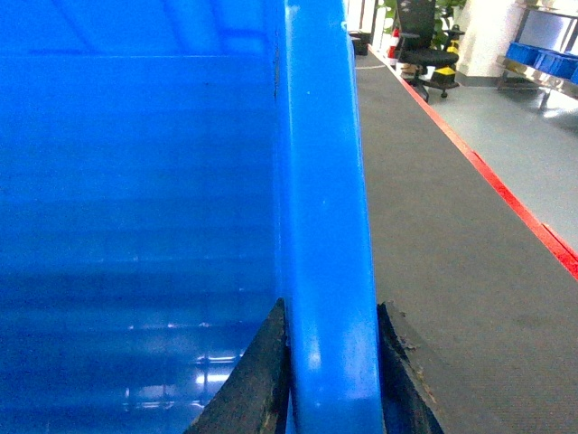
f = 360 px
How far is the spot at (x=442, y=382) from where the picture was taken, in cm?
6.8 centimetres
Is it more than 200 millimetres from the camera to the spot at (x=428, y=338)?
yes
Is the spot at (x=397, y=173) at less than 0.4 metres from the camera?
no
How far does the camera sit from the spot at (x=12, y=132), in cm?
24.4 centimetres
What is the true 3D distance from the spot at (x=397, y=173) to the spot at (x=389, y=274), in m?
0.307 metres
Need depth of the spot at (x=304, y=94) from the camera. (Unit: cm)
8.4 centimetres
